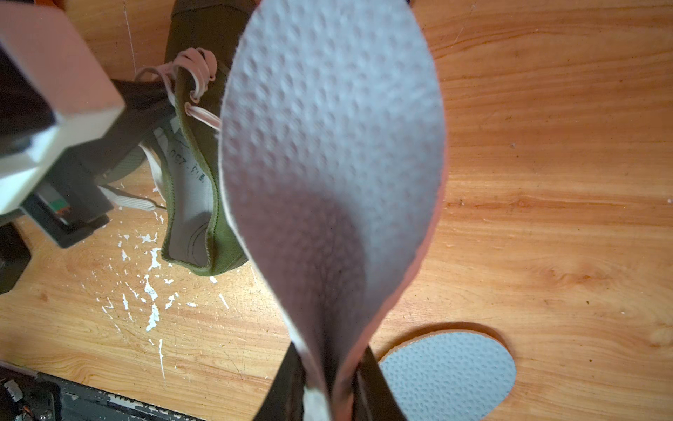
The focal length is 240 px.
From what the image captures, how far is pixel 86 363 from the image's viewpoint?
34.3 cm

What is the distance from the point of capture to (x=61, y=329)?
1.153 feet

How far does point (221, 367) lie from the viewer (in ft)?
0.928

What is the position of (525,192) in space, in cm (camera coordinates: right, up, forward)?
(16.1, 1.0, 19.3)

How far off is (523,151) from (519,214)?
0.048 m

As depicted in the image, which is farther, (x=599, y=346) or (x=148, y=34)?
(x=148, y=34)

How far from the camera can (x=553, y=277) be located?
7.56 inches

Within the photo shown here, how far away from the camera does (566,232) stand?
0.188m

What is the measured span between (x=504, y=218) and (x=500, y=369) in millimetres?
120

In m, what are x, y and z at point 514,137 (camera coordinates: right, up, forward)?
(0.151, 0.052, 0.192)

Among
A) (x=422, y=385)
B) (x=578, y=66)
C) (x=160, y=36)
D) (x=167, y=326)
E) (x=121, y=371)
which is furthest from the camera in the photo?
(x=121, y=371)

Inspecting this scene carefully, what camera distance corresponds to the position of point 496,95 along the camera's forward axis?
19.3 centimetres

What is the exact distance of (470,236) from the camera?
8.08 inches

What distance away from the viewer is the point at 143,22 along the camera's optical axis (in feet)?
0.906

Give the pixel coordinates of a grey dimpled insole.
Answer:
(332, 145)

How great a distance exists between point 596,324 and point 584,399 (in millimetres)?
60

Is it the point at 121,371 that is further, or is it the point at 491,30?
the point at 121,371

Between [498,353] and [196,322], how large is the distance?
318 millimetres
